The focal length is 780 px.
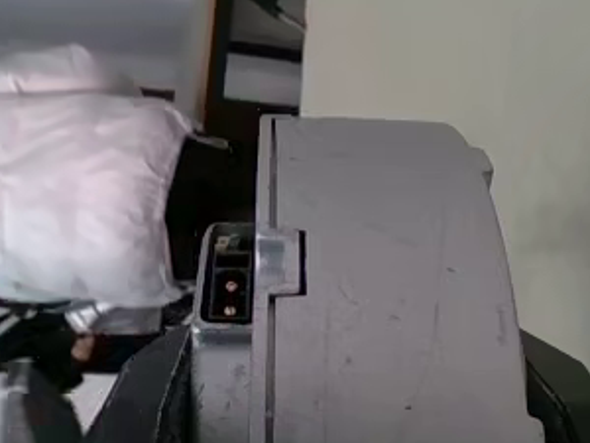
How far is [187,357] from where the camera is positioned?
8.3 cm

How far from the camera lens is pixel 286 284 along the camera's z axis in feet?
0.246

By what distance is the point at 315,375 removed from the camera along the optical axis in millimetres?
71

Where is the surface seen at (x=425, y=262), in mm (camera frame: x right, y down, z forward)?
(13, 4, 79)

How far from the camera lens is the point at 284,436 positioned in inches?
2.71

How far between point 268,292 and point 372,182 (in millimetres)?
19

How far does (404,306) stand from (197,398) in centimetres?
2.3

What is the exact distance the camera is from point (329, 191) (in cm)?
8.4

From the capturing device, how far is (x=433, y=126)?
9.5cm

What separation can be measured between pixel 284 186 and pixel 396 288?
17 mm

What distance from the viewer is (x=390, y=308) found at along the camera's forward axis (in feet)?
0.247

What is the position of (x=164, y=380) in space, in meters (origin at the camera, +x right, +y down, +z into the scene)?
(-0.013, 0.016, 0.078)

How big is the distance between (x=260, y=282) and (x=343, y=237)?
0.033 ft

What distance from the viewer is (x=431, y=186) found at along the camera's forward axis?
8.6 cm

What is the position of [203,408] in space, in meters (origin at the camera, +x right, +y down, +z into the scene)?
(-0.009, 0.019, 0.078)

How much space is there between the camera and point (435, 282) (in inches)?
3.05

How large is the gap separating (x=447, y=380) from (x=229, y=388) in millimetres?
22
